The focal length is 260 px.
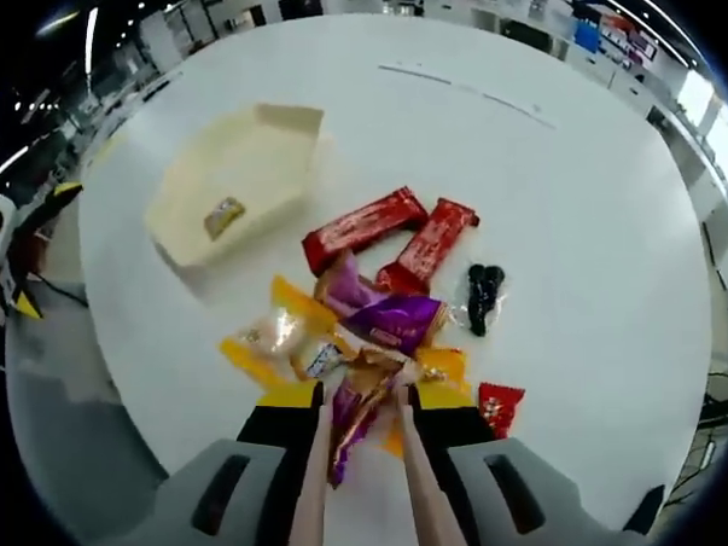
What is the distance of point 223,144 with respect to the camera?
0.851ft

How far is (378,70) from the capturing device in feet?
1.050

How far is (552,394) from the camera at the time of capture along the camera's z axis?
0.130 metres

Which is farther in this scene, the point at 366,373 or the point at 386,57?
the point at 386,57

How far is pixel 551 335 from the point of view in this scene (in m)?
0.147

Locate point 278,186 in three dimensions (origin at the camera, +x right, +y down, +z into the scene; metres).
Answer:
(-0.078, -0.079, 0.216)

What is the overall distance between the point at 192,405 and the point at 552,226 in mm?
340

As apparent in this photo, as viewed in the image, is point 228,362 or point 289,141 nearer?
point 228,362

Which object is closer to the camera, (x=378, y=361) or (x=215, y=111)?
(x=378, y=361)

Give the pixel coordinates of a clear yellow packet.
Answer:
(269,337)

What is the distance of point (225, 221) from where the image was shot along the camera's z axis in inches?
8.03

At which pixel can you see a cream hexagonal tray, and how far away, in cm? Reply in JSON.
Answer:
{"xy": [269, 150], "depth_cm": 24.2}

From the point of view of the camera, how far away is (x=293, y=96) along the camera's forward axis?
30.6cm

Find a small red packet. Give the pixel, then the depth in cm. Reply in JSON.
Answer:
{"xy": [500, 404], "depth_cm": 12.6}

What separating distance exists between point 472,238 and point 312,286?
0.126 metres

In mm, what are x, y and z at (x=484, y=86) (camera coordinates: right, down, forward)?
(186, -289, 285)

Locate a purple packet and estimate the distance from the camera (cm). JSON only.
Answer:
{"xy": [390, 321], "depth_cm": 14.8}

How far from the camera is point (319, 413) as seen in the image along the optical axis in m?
0.081

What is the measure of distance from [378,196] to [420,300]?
101 millimetres

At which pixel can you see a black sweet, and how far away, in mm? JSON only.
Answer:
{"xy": [481, 292], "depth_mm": 157}

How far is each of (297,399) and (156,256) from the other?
245 millimetres

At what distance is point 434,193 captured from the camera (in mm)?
204
